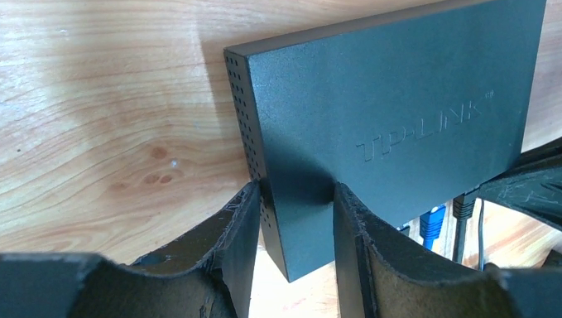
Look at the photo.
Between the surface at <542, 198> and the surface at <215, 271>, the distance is 214 mm.
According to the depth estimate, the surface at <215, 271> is 68 mm from the camera.
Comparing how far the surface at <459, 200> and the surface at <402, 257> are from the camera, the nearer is the surface at <402, 257>.
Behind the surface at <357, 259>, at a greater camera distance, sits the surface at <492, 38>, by 72 mm.
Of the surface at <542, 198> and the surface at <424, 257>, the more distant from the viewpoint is the surface at <542, 198>.
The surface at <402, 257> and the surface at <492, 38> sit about 131 mm from each other.
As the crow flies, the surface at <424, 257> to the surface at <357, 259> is 16 mm.
